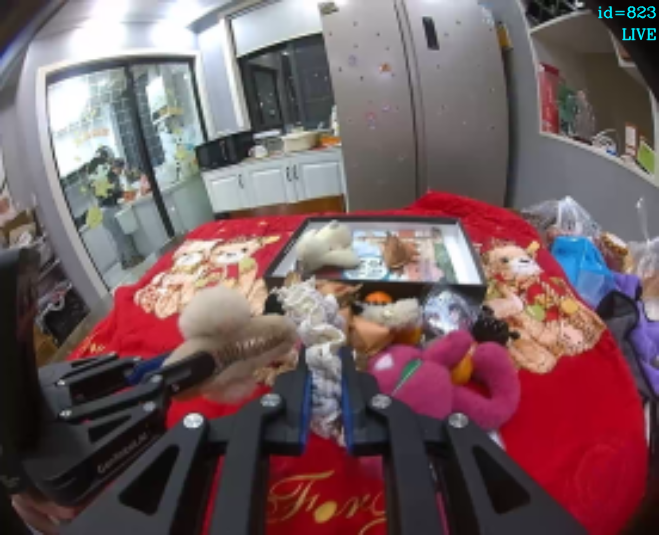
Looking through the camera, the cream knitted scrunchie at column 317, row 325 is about 12.1 centimetres away.
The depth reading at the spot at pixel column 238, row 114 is 186.6 centimetres.
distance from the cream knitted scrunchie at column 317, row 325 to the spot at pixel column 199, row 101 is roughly 273.3 centimetres
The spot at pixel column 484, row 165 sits 100.0 centimetres from the camera.
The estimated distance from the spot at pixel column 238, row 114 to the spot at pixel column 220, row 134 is 28.3 centimetres.
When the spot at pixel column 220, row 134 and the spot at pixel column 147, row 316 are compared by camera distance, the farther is the spot at pixel column 220, row 134.
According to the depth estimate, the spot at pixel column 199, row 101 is 175.7 centimetres from the camera.
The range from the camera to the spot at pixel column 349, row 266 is 39.4 centimetres.
